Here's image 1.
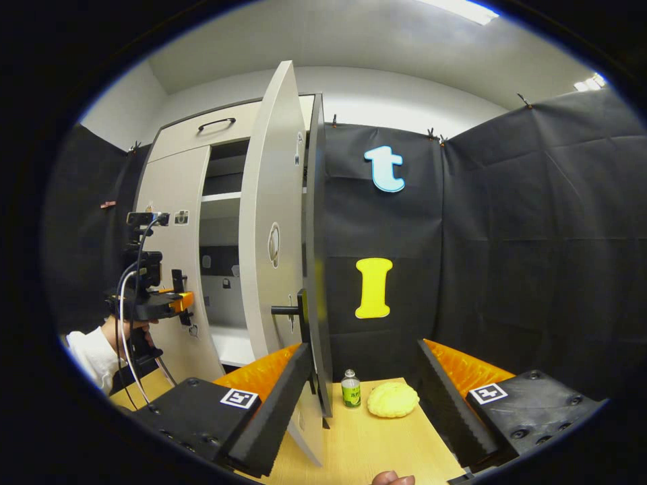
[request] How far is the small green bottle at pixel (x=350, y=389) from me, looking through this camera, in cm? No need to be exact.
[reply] 25 cm
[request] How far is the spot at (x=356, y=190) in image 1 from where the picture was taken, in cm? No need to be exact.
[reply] 46 cm
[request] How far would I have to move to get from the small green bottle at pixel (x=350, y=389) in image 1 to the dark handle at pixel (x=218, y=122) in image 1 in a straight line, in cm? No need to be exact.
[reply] 45 cm
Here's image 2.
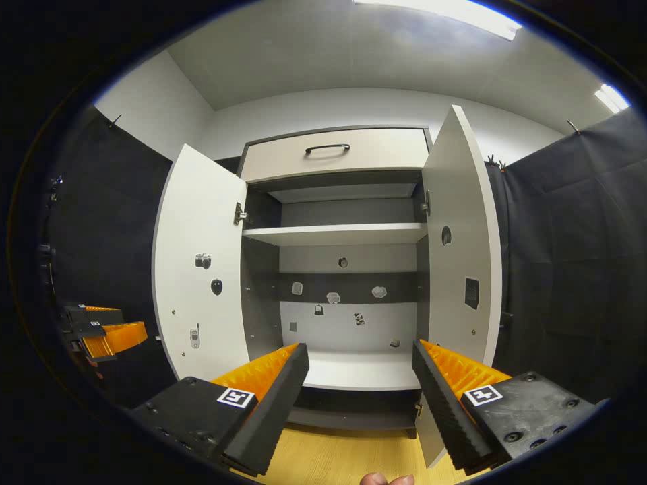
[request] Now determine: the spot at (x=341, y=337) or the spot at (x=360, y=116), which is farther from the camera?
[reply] The spot at (x=360, y=116)
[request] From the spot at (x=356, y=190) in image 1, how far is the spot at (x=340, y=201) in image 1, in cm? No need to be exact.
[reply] 5 cm
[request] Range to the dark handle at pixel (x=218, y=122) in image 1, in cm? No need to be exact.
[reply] 21 cm
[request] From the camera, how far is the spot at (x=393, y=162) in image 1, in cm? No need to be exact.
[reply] 47 cm
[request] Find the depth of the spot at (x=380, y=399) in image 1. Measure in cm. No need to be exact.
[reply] 23 cm
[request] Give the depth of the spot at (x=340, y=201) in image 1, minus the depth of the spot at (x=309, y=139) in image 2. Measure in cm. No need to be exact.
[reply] 20 cm
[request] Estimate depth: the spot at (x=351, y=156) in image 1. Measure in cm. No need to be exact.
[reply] 47 cm
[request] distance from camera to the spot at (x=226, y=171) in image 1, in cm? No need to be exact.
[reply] 31 cm
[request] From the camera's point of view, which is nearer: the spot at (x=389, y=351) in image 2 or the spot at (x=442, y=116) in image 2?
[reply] The spot at (x=389, y=351) in image 2
